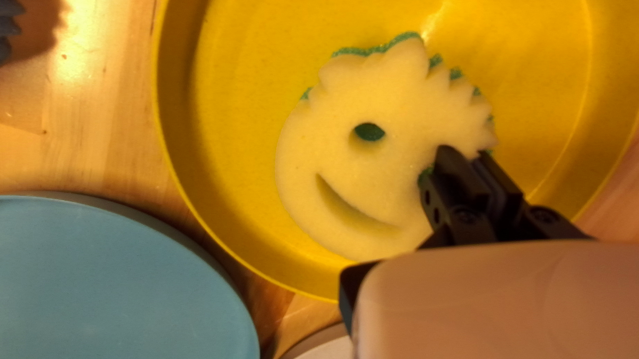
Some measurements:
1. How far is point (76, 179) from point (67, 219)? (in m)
0.029
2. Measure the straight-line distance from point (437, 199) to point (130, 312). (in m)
0.237
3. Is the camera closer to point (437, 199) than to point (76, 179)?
Yes.
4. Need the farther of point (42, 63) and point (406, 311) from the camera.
point (42, 63)
